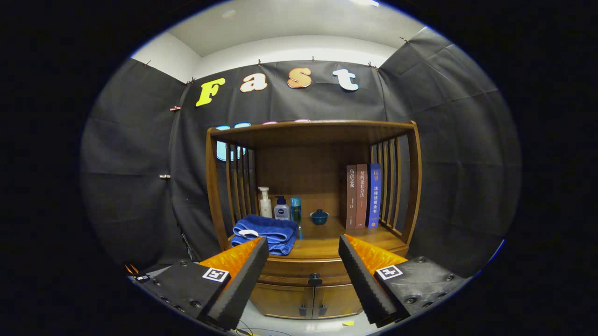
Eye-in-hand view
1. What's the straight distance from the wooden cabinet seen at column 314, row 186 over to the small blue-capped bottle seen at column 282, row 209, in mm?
189
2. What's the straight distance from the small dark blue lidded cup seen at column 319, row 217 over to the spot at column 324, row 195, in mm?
141
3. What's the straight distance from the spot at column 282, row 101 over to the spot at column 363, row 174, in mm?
950
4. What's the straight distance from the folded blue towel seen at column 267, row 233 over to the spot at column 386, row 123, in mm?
459
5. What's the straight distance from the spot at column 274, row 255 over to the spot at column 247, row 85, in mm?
1444
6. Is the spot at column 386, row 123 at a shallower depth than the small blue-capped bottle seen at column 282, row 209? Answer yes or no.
Yes.
